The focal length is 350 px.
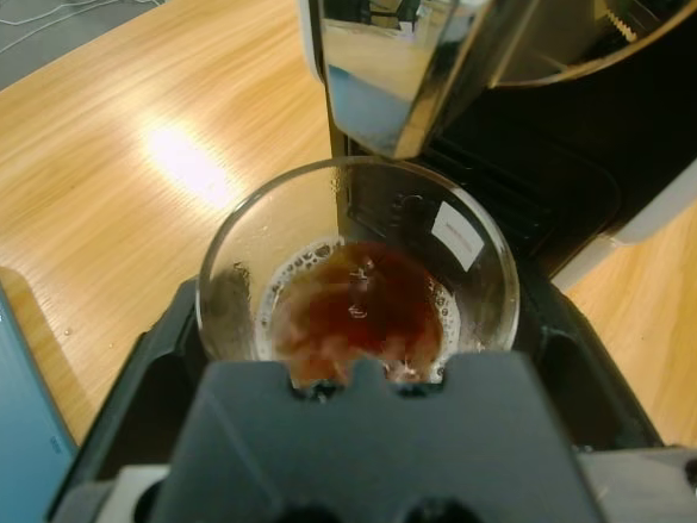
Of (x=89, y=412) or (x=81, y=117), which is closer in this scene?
(x=89, y=412)

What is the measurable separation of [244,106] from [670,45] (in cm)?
27.2

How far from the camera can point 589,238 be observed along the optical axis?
0.284 feet

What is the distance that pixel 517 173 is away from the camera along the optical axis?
87 millimetres

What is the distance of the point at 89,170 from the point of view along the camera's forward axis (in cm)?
24.5

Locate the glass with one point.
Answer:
(359, 275)

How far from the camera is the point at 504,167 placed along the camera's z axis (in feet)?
0.29

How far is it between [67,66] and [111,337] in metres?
0.26

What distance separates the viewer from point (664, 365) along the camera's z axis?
0.573ft

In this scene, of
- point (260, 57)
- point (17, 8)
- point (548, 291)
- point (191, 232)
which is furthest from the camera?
point (17, 8)

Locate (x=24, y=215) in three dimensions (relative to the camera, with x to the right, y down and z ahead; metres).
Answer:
(-0.204, -0.029, 0.227)

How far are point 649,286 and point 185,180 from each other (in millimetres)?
292

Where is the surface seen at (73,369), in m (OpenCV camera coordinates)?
(-0.139, 0.055, 0.176)

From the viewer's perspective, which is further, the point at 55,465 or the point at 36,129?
the point at 36,129

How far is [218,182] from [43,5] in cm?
260.1

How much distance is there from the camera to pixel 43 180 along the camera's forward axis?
24.1 centimetres

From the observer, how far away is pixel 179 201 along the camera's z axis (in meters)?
0.23

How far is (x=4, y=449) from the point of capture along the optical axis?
0.15m
